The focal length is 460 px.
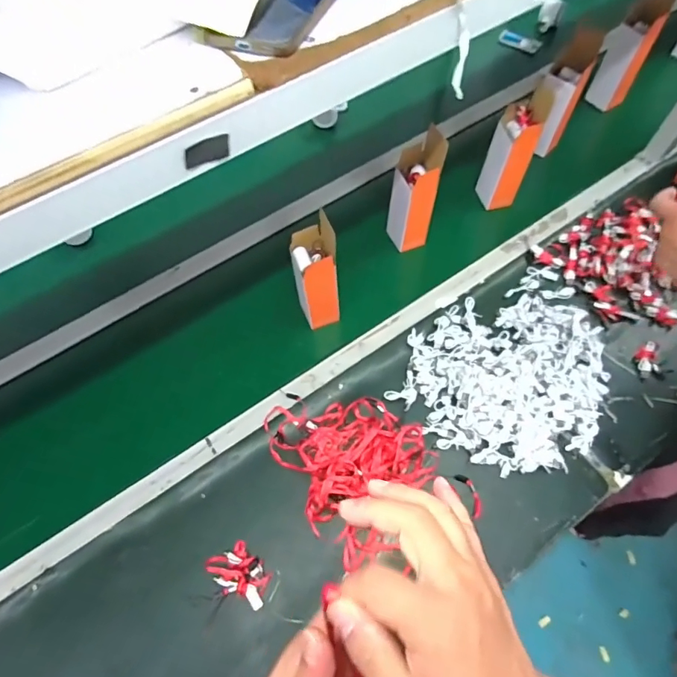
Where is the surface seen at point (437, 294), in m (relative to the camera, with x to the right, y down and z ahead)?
(0.188, -0.084, 0.875)

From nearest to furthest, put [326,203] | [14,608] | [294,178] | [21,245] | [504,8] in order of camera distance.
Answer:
[21,245] < [504,8] < [14,608] < [326,203] < [294,178]

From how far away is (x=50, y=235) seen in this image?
33.2 centimetres

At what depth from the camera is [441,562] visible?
266 mm

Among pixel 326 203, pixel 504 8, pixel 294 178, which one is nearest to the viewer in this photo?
pixel 504 8

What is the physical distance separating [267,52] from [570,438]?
27.10 inches

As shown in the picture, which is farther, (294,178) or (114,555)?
(294,178)

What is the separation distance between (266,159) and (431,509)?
94.4cm

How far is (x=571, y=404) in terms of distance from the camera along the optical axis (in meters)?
0.746

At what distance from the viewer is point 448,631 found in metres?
0.236

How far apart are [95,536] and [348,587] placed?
617 mm

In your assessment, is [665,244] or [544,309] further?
[544,309]

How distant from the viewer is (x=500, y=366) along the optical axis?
2.590 feet

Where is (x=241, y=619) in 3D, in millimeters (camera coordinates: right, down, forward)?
(-135, 393, 645)

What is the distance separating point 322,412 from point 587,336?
19.03 inches

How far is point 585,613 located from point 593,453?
870 mm

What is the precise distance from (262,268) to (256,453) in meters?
0.417

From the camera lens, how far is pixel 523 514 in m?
0.713

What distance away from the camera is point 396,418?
77.6 centimetres

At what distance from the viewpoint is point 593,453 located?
0.727 metres

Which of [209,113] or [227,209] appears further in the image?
[227,209]

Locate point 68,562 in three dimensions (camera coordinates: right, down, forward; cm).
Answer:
(-40.9, 34.0, 69.9)

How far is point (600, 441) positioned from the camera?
2.408ft
